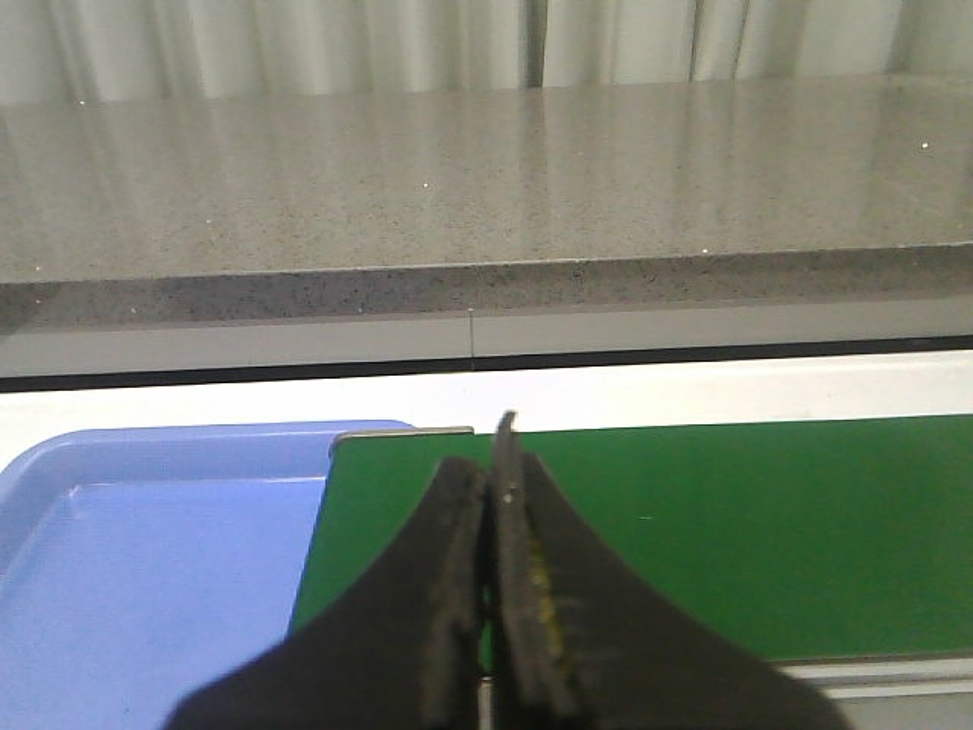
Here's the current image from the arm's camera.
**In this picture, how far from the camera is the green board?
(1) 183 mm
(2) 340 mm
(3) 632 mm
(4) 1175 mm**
2

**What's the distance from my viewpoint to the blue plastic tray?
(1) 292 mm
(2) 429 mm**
2

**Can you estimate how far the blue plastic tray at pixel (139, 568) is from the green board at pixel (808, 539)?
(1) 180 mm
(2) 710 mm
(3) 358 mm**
3

